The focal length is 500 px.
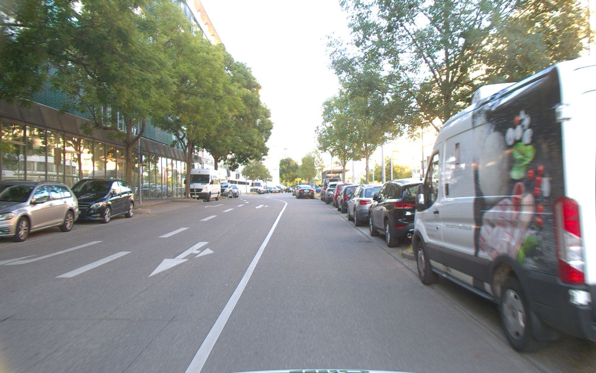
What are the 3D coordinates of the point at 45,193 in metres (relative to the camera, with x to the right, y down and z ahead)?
(-7.33, 0.27, 14.28)

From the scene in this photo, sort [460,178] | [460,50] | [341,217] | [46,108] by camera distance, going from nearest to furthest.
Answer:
[460,178], [460,50], [46,108], [341,217]

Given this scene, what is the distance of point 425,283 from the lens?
804cm

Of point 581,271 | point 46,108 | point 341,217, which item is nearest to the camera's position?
point 581,271

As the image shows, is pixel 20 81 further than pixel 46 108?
No

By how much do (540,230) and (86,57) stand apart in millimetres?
14170

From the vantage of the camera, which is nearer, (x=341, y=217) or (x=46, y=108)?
(x=46, y=108)

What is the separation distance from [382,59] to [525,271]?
645 centimetres

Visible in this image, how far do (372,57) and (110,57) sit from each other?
8.35 meters

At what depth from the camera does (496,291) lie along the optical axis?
5293mm

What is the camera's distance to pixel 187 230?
16.3 metres

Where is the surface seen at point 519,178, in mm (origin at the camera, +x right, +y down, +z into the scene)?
(1965, -40, 4553)

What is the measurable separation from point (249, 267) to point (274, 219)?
12.0m

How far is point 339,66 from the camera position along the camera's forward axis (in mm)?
11780

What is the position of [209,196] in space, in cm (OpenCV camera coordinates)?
(-735, 100, 3942)

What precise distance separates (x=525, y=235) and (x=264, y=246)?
8793 mm

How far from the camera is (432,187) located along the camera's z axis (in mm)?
7782

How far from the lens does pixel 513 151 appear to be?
4.62 metres

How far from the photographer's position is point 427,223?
25.5 feet

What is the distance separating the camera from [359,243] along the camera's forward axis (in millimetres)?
13248

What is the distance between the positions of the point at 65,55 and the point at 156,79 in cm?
248

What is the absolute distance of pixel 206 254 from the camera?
1109 cm
